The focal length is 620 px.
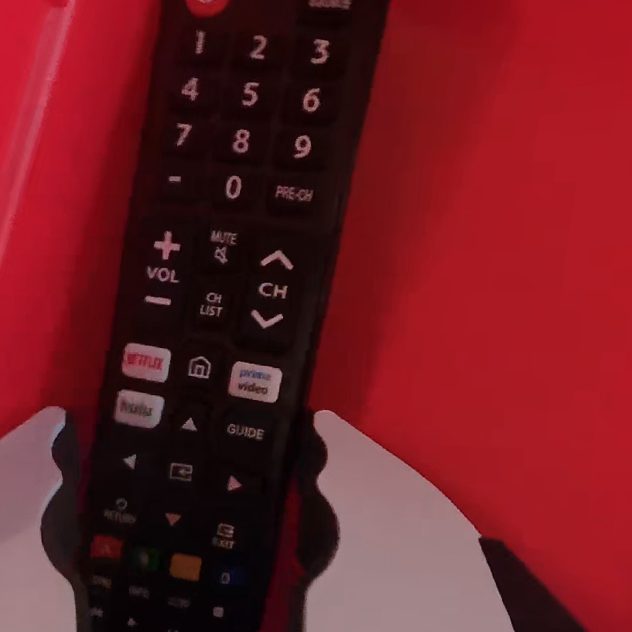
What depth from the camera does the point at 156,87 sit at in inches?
5.26

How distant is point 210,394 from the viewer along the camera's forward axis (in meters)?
0.126

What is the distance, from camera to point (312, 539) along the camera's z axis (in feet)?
0.334

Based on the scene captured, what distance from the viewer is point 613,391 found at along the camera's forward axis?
163mm

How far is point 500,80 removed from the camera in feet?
0.544

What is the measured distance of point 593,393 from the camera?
0.163 metres

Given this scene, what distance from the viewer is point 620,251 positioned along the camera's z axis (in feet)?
0.547
